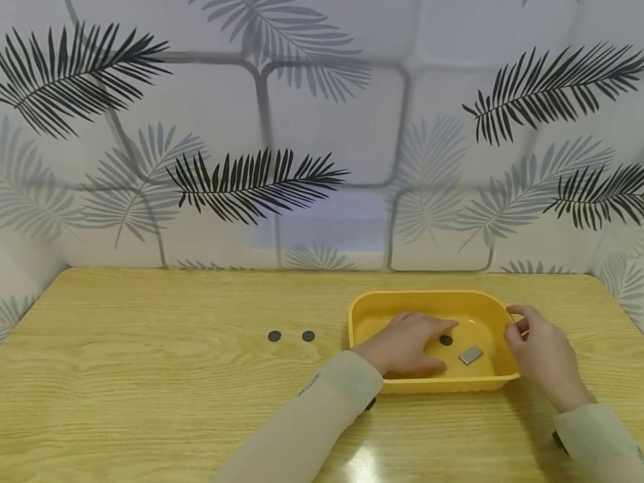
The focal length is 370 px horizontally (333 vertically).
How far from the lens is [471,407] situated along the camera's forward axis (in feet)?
1.609

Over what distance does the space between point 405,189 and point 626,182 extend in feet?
1.176

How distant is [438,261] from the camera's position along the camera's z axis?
67.5cm

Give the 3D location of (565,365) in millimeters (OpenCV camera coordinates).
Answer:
(292, 165, 424)

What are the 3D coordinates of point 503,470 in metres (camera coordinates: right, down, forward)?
(0.219, 0.306, 0.436)

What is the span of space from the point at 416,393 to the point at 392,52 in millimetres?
492

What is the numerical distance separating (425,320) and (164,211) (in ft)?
1.500

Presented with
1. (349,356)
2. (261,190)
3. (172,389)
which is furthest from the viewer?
(261,190)

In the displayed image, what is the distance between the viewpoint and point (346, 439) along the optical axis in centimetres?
47.1

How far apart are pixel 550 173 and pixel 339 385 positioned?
46.8 cm

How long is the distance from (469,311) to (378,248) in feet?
0.620

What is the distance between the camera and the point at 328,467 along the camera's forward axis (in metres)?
0.449

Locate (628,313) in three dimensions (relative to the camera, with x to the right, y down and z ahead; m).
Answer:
(0.532, 0.139, 0.603)

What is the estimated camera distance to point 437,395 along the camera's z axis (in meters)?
0.499

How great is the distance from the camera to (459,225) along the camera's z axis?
24.87 inches

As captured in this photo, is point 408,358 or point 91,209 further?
point 91,209

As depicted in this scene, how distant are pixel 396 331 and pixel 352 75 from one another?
373 millimetres

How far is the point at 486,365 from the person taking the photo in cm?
53.8

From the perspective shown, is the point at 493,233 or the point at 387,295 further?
the point at 493,233

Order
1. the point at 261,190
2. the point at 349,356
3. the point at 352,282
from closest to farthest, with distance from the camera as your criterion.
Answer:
the point at 349,356 < the point at 261,190 < the point at 352,282

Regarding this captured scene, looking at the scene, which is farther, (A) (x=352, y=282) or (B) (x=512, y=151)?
(A) (x=352, y=282)

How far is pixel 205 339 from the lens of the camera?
23.22 inches

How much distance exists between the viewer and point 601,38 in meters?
0.424
